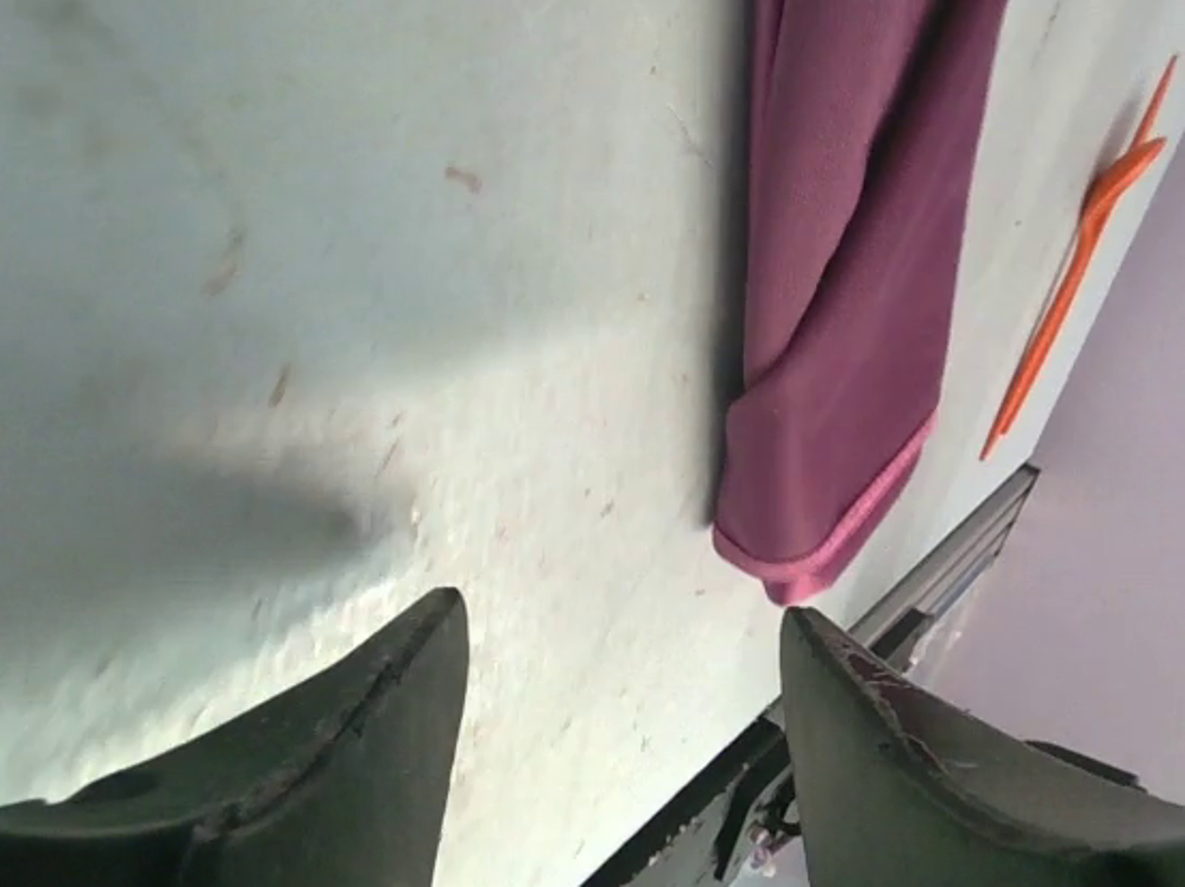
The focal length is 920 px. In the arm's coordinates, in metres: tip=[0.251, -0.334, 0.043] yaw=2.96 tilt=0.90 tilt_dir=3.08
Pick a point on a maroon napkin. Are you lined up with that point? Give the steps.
Maroon napkin: at (871, 63)
Where the gripper would land if it went straight down: (472, 529)
Offset right in the picture ≈ 0.083 m
Offset up in the picture ≈ 0.062 m
Picture right, in the arm's axes = (cos(yaw), sin(yaw)) = (cos(2.96), sin(2.96)) = (-0.984, 0.181)
Picture up, in the arm's axes = (-sin(yaw), cos(yaw)) = (-0.181, -0.984)
Move = offset right × picture right + offset up × picture up = 0.083 × (-0.984, 0.181) + 0.062 × (-0.181, -0.984) = (-0.093, -0.046) m
New position = tip + move = (0.251, -0.334) + (-0.093, -0.046) = (0.158, -0.380) m
Distance to move = √((-0.093)² + (-0.046)²) = 0.104 m
Lined up (within 0.02 m)? 0.104 ≥ 0.02, so no
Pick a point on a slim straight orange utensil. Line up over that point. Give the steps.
Slim straight orange utensil: at (1130, 168)
Where the gripper would land if it went straight down: (472, 529)
Offset right in the picture ≈ 0.367 m
Offset up in the picture ≈ -0.058 m (measured in the arm's xy plane; from this camera angle, the point appears above the landing spot)
Picture right, in the arm's axes = (cos(yaw), sin(yaw)) = (cos(2.96), sin(2.96)) = (-0.984, 0.181)
Picture up, in the arm's axes = (-sin(yaw), cos(yaw)) = (-0.181, -0.984)
Move = offset right × picture right + offset up × picture up = 0.367 × (-0.984, 0.181) + (-0.058) × (-0.181, -0.984) = (-0.351, 0.123) m
New position = tip + move = (0.251, -0.334) + (-0.351, 0.123) = (-0.100, -0.211) m
Distance to move = √((-0.351)² + 0.123²) = 0.372 m
Lined up already (within 0.02 m)? 0.372 ≥ 0.02, so no
